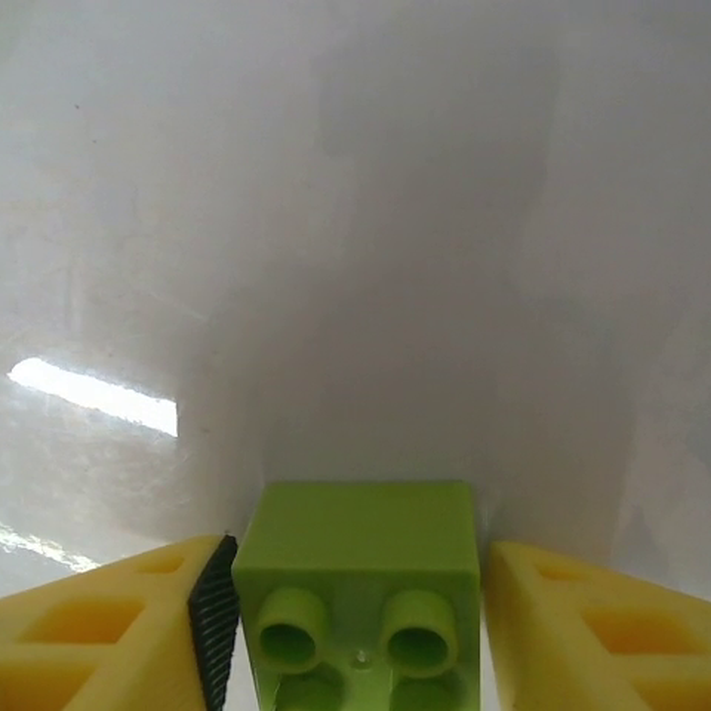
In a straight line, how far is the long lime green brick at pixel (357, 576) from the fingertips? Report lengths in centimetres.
approximately 2.0 cm

